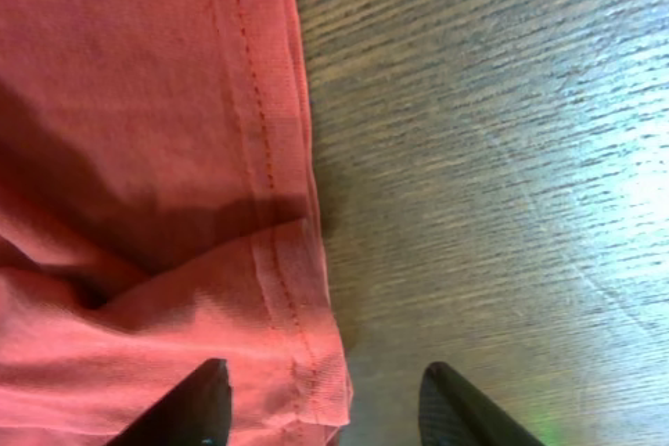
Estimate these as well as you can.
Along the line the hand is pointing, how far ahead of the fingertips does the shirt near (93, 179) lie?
4.1cm
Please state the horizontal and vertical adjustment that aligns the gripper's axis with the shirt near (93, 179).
Left 6.2cm, then up 3.1cm
